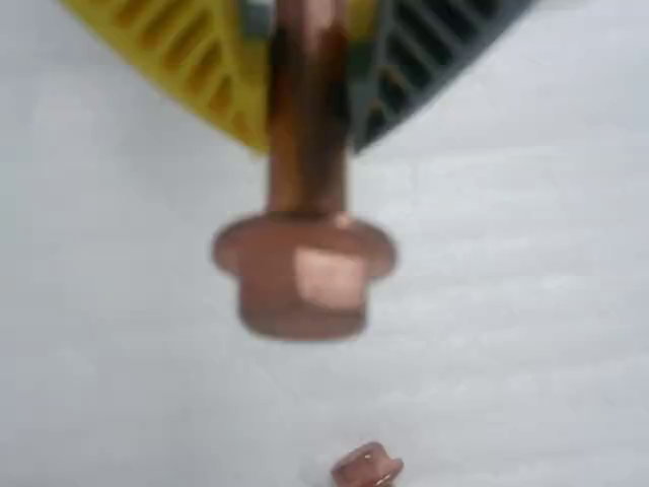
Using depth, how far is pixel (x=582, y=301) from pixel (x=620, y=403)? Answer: Roughly 66 mm
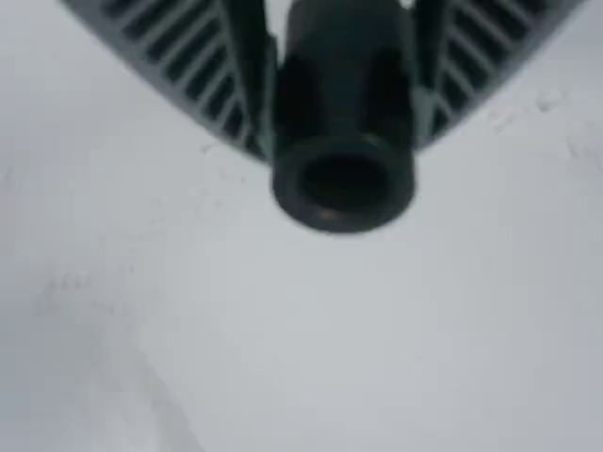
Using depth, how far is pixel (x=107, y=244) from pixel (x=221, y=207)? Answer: Roughly 69 mm
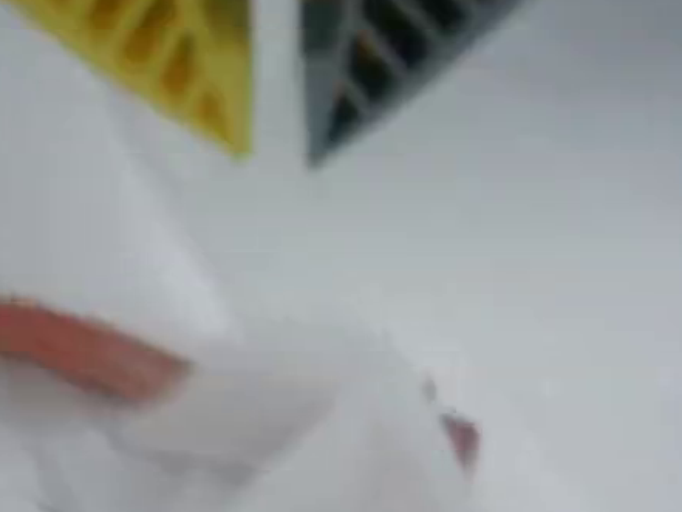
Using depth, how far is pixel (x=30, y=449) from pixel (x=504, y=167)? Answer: Roughly 156 mm
